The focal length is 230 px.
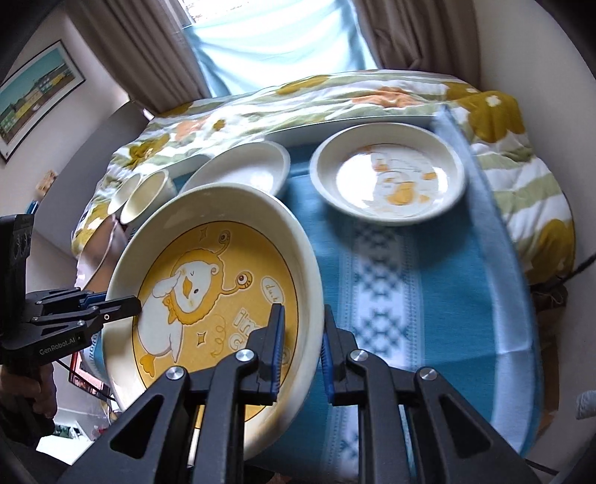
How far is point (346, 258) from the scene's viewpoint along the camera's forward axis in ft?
0.69

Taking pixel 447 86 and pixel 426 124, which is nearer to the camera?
pixel 426 124

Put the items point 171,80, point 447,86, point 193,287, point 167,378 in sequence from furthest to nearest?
point 171,80, point 447,86, point 193,287, point 167,378

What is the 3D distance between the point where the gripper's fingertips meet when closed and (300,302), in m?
0.01

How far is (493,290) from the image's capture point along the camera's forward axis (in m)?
0.15

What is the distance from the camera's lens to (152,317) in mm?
159

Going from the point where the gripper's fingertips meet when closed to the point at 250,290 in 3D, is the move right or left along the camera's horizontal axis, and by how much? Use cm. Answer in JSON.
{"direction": "left", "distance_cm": 3.2}

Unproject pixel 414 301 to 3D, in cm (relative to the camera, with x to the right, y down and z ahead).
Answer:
(9.7, 4.0, 17.2)

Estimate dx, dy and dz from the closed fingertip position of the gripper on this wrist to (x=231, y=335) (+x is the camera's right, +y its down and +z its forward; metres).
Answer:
(-0.043, 0.015, 0.005)

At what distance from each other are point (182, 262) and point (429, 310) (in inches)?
8.24

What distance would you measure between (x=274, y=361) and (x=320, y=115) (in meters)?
0.78

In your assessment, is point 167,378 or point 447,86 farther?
point 447,86

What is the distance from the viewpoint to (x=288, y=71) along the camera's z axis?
3.443 ft

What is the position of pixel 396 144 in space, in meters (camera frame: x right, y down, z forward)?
(0.128, -0.144, 0.254)

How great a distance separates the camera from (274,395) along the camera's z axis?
2.62 inches

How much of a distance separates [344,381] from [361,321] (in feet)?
0.37

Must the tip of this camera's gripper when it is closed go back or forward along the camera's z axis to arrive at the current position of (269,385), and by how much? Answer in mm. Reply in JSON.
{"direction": "back", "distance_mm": 59}

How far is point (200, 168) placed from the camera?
32.1cm

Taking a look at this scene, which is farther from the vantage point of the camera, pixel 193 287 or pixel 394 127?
pixel 394 127

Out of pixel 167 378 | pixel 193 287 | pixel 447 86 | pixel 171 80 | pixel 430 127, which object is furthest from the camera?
pixel 171 80

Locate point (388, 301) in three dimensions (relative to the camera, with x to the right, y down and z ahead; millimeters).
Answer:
(75, 40, 179)

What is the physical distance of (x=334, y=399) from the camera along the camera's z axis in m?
0.07

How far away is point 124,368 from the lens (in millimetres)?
133

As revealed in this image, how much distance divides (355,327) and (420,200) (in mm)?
147

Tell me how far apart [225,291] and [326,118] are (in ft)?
2.07

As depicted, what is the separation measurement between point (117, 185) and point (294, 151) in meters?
1.04

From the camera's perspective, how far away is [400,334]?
162 mm
